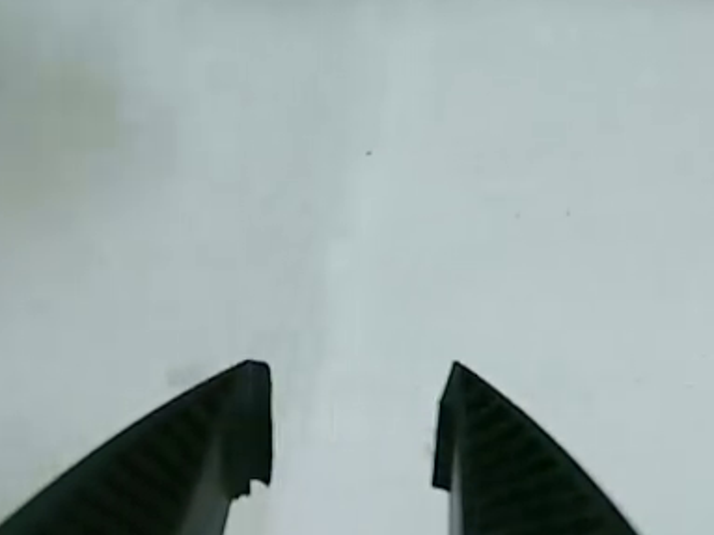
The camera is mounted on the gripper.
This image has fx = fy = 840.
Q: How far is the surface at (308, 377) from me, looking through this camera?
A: Around 8.4 inches.
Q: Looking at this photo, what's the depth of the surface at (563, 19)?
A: Around 8.4 inches.
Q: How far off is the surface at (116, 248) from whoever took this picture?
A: Around 7.8 inches.
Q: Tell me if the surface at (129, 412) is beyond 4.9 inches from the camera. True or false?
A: True.
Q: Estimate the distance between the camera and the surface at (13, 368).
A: Around 7.7 inches.
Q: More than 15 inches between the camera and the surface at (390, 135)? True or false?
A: False.
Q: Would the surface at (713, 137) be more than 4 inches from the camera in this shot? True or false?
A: True.
